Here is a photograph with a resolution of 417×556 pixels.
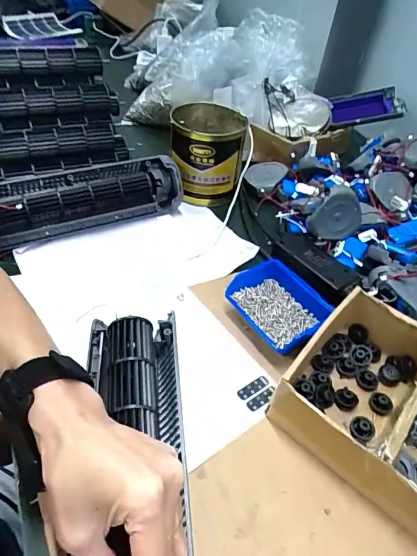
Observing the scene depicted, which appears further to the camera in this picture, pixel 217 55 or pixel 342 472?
pixel 217 55

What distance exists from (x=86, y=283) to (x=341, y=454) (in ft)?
1.38

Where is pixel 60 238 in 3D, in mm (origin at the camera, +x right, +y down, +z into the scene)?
(-203, -54, 546)

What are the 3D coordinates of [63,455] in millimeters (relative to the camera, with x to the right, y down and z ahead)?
(-88, 108, 243)

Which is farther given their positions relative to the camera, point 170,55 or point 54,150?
point 170,55

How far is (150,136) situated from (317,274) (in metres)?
0.43

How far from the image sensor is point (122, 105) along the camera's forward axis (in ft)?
2.50

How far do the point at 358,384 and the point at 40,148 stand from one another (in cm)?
54.1

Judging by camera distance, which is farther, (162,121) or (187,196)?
(162,121)

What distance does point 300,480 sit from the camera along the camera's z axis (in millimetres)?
361

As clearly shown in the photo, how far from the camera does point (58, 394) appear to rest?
0.27 m

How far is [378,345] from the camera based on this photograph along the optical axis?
0.47m

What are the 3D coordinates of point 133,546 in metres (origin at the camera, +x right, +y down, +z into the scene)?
(-0.041, 0.146, 0.218)

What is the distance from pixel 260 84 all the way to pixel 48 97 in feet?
1.11

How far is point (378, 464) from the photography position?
314 mm

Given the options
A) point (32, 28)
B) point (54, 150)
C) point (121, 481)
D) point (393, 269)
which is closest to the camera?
point (121, 481)

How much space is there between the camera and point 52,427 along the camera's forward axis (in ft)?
0.83

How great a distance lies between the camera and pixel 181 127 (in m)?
0.55

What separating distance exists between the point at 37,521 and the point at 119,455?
0.14 meters

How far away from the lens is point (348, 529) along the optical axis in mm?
335

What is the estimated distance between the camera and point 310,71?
32.98 inches

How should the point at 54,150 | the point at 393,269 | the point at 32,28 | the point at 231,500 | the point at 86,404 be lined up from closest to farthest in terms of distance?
the point at 86,404
the point at 231,500
the point at 393,269
the point at 54,150
the point at 32,28

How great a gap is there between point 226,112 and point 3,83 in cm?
34.6
